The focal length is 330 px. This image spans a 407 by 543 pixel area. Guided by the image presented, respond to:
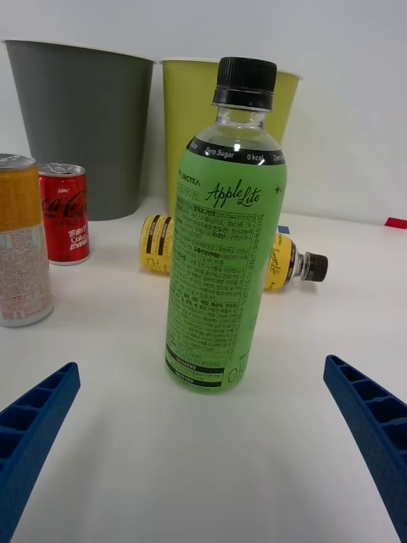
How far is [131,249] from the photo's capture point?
0.441m

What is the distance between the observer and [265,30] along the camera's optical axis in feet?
1.715

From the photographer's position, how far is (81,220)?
14.57 inches

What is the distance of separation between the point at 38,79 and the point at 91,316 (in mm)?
316

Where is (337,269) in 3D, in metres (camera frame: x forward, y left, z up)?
(0.454, -0.184, 0.004)

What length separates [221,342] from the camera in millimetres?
212

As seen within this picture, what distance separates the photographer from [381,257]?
0.513 metres

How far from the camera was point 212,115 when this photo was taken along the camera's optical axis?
42.7 centimetres

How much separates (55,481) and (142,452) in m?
0.048

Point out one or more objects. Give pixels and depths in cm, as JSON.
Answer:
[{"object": "yellow bottle", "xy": [288, 259], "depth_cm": 35.0}, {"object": "orange can", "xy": [21, 242], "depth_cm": 24.8}, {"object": "green bottle", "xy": [227, 254], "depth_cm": 18.3}, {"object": "gray bin", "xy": [85, 127], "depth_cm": 44.1}]

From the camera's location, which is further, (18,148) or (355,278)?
(18,148)

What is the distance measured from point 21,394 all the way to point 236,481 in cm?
15.0

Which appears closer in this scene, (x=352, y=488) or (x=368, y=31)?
(x=352, y=488)

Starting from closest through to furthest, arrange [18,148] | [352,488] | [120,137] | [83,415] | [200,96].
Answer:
1. [352,488]
2. [83,415]
3. [200,96]
4. [120,137]
5. [18,148]

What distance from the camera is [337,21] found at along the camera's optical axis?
0.512 meters

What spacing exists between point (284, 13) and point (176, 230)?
0.512 m

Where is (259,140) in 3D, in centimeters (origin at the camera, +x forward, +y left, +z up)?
(16.9, -2.9, 6.7)

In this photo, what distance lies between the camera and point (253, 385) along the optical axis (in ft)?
0.829
